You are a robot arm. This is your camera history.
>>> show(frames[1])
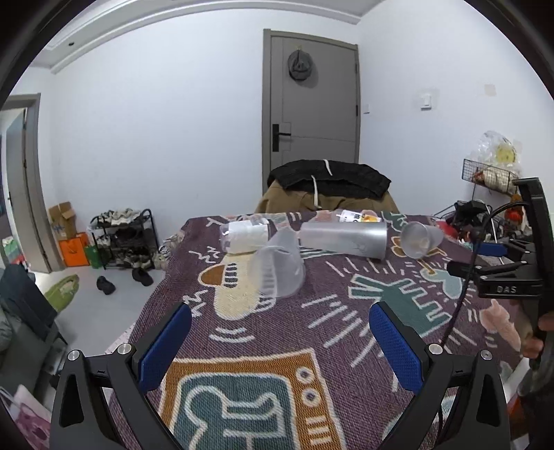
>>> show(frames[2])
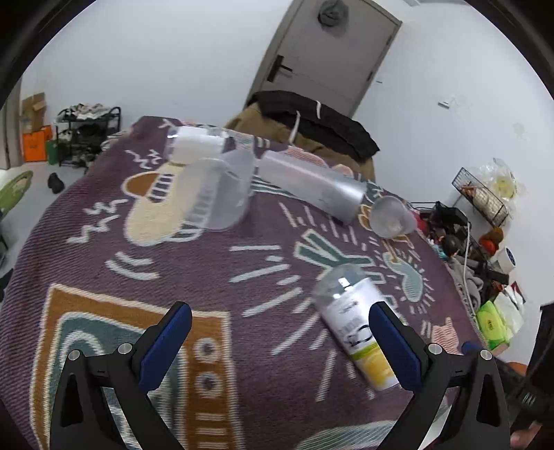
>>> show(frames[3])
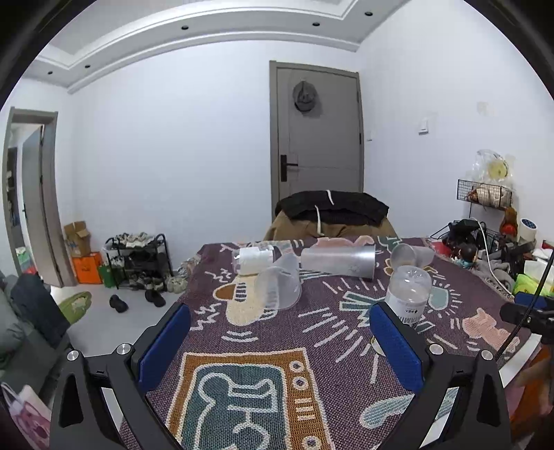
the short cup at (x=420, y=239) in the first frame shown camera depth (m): 0.41
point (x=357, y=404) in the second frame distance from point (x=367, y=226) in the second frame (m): 0.34
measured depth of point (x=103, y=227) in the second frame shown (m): 0.18
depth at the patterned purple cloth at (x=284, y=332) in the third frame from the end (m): 0.27
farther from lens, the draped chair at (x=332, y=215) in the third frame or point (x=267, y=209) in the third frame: point (x=267, y=209) in the third frame
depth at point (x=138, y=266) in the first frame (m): 1.56
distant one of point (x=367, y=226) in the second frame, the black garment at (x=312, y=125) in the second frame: black garment at (x=312, y=125) in the second frame
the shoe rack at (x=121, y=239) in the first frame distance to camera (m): 1.50
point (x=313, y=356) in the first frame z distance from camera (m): 0.23
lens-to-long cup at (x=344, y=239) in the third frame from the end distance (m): 0.43
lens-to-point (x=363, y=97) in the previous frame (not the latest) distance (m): 1.44
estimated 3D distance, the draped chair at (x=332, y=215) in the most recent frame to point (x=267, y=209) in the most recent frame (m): 1.07
